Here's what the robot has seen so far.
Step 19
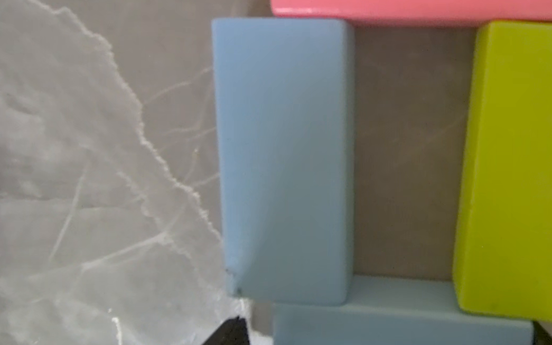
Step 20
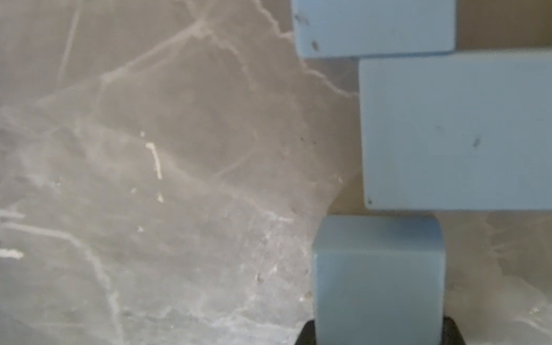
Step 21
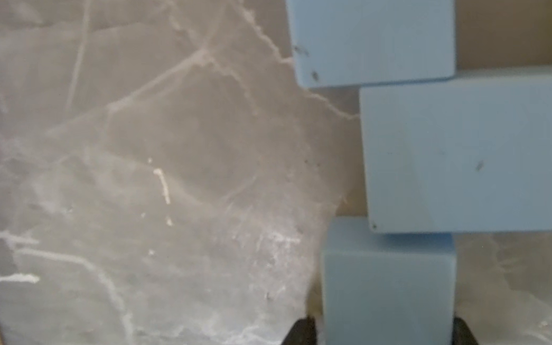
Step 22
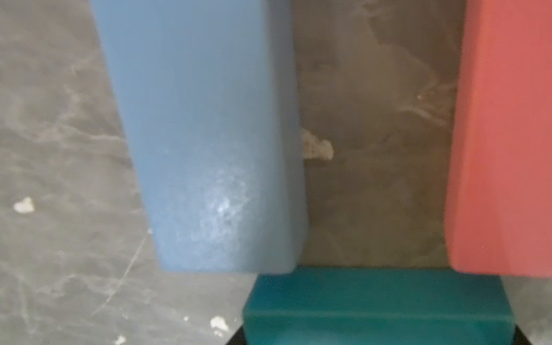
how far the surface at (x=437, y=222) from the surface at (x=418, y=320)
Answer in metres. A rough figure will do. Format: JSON {"value_m": 0.02}
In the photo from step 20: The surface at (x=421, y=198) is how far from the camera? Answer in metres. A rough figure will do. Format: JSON {"value_m": 0.07}
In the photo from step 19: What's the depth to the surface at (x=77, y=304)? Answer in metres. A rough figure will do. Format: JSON {"value_m": 0.13}
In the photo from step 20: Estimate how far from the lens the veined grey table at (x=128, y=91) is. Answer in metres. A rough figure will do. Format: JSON {"value_m": 0.09}
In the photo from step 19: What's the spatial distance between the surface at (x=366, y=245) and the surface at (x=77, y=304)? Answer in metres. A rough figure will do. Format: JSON {"value_m": 0.09}
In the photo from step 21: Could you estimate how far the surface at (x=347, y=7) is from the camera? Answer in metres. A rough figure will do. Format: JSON {"value_m": 0.06}
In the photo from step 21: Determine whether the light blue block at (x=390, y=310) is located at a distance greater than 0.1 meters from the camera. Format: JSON {"value": false}
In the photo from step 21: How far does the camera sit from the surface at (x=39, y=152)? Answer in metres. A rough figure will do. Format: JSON {"value_m": 0.10}
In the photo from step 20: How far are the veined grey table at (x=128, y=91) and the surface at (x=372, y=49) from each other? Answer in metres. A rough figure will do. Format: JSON {"value_m": 0.06}
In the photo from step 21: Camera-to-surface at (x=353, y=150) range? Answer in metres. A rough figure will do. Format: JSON {"value_m": 0.08}
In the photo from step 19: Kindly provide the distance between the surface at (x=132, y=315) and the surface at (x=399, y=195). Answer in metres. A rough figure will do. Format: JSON {"value_m": 0.08}
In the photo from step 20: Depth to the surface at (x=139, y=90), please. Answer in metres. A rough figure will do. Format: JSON {"value_m": 0.09}
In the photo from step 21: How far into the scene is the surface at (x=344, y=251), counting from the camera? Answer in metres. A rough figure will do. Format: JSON {"value_m": 0.07}
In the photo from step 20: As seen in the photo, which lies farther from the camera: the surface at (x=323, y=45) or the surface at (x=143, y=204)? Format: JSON {"value": "surface at (x=143, y=204)"}
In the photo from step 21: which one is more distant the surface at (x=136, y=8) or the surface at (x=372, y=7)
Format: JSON {"value": "surface at (x=136, y=8)"}
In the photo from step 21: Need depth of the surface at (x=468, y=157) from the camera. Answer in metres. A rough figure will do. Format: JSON {"value_m": 0.06}
